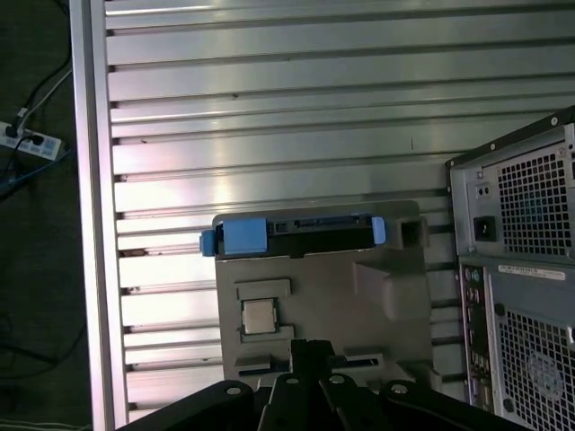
### Which sits in front relative to the camera, the disk located at (315, 226) or the chip located at (259, 315)?
the disk

### Given 0.7 metres, is the spot at pixel (29, 169) nearer the camera than that?
no

### Please tell me the depth of the spot at pixel (27, 373) as seen from the camera. Measure in m.
1.170 metres

### what's the gap in depth from the spot at pixel (571, 356) to the spot at pixel (508, 411)
Measure in m.
0.070 metres

### In the actual world, the disk located at (315, 226) is how far from the chip located at (259, 315) in m?
0.168 metres

### What depth would a depth sensor at the camera report for the spot at pixel (523, 119) in m?
0.391 metres

### Looking at this photo, what's the depth of the spot at pixel (193, 321) in m?
0.374 metres

